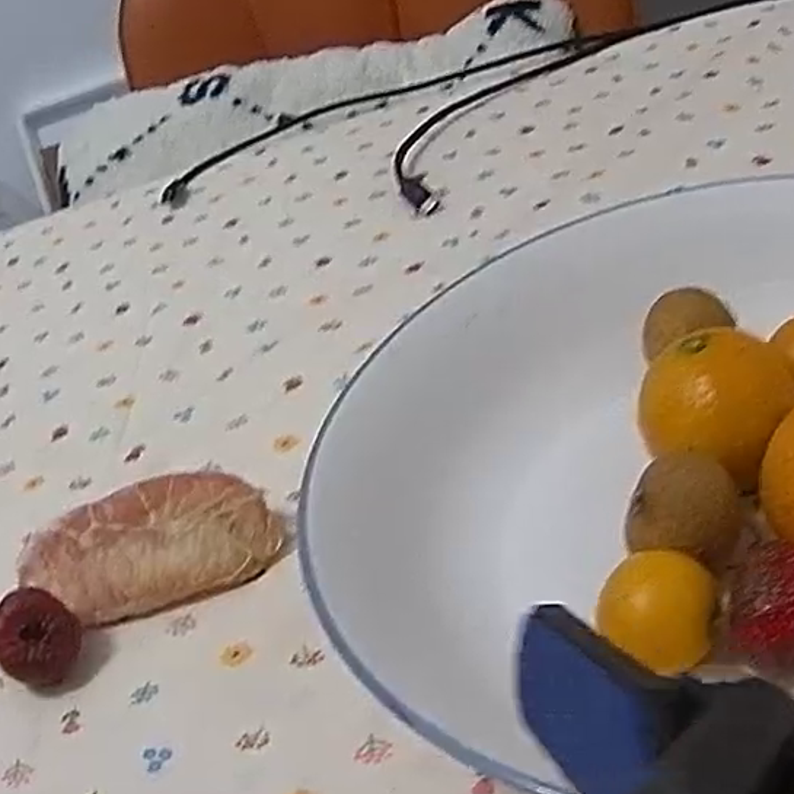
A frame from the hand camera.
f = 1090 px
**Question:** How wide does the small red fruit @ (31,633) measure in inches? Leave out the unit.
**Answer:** 1.0

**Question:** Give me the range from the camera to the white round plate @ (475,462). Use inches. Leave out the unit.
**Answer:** 10.6

